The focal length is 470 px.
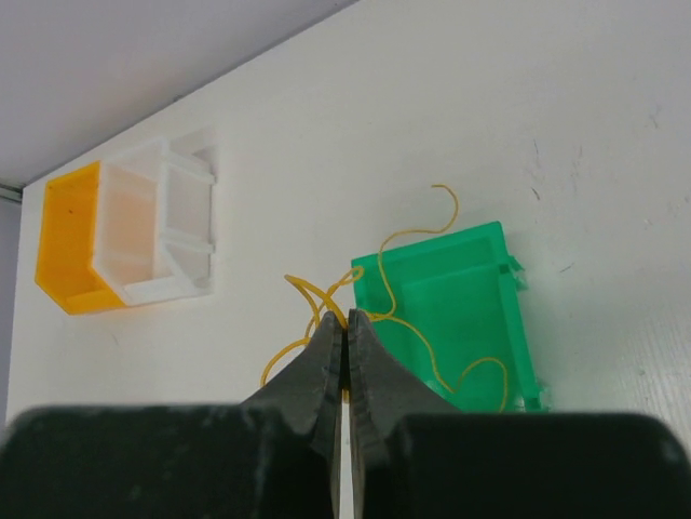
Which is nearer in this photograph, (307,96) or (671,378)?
(671,378)

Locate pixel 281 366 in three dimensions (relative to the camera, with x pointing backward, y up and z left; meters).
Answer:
(-0.484, -0.110, 0.068)

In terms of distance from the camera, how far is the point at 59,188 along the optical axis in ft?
2.073

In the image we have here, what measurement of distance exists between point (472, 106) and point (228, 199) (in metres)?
0.305

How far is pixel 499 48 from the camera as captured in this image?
0.439 meters

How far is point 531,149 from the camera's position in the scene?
404mm

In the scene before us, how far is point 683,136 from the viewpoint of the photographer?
34.9cm

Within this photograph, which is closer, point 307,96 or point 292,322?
point 292,322

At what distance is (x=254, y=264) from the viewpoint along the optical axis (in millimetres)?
531

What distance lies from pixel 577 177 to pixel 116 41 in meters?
0.545

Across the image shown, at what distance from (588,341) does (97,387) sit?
588 millimetres

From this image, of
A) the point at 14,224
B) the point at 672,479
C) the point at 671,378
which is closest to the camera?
the point at 672,479

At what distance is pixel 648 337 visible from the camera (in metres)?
0.334

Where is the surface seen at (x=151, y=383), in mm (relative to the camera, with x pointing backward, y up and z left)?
(-567, -151, 239)

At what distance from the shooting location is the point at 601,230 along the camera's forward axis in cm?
36.4

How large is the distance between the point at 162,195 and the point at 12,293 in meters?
0.505

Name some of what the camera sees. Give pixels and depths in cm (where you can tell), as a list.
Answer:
- yellow cable (383,283)
- green bin (432,247): 34.5 cm

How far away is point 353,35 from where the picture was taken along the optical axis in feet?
1.732
